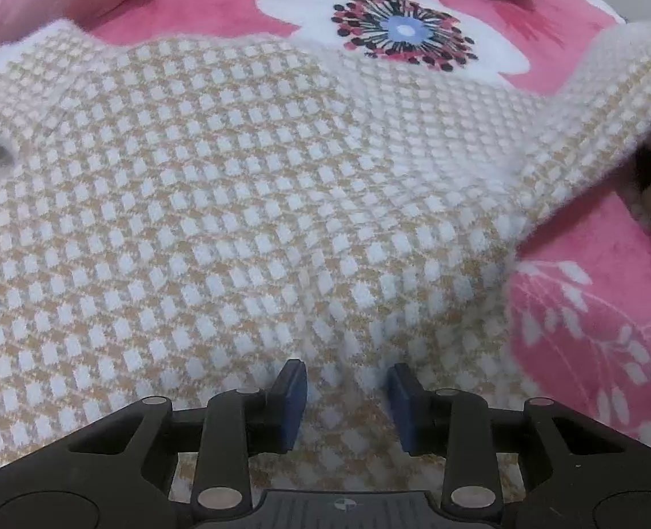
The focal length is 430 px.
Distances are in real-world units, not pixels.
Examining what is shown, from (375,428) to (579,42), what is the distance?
1.691 feet

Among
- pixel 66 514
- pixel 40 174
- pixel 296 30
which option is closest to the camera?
pixel 66 514

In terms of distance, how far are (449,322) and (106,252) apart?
0.462ft

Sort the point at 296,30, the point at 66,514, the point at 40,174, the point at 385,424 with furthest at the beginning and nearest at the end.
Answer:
the point at 296,30 > the point at 40,174 > the point at 385,424 > the point at 66,514

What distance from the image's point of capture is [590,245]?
0.739 feet

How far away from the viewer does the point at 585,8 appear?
49.9cm

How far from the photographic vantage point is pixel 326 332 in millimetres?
152

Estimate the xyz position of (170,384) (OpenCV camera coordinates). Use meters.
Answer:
(-0.054, 0.041, 0.140)

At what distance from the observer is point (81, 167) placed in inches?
7.12

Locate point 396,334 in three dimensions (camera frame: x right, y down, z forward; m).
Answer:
(0.025, 0.025, 0.151)

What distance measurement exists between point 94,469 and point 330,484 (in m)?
0.091

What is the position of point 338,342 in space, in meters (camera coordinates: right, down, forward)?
(0.004, 0.027, 0.149)

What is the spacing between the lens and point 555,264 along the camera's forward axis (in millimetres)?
212

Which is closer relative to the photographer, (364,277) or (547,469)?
(547,469)

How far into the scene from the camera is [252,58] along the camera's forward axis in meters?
0.226

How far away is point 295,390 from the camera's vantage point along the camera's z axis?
4.54 inches

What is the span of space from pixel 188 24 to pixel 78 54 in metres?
0.101

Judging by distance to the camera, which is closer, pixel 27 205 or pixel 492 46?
pixel 27 205

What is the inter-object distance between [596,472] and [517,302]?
14.6 centimetres

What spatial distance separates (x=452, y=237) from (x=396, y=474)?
92mm

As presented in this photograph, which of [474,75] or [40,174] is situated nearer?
[40,174]

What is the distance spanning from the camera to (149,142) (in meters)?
0.194

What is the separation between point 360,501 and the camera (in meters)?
0.061
